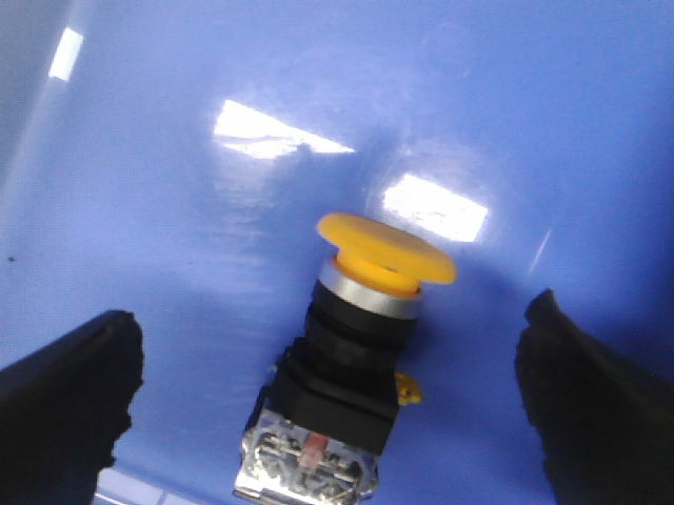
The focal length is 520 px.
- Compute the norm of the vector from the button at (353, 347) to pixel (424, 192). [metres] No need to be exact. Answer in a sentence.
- The estimated distance from pixel (424, 192) to the button at (353, 347) is 0.05 metres.
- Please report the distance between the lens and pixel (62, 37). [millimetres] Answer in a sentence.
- The camera is separated from pixel (62, 37) by 149 millimetres.
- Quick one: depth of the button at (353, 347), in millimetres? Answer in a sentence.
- The distance between the lens and the button at (353, 347) is 128 millimetres.
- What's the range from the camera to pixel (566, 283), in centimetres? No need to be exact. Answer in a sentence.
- Measured from the camera, pixel (566, 283) is 15 centimetres away.
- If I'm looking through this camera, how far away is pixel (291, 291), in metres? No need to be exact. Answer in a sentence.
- From the viewpoint of this photo, pixel (291, 291) is 0.16 metres away.
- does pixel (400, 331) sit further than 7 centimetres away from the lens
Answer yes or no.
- Yes.
